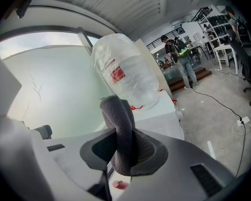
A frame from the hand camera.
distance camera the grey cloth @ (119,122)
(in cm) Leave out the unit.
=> 9.2
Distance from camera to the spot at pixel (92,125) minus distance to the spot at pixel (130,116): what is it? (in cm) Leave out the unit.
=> 50.2
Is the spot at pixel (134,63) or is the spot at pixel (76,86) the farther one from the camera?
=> spot at pixel (76,86)
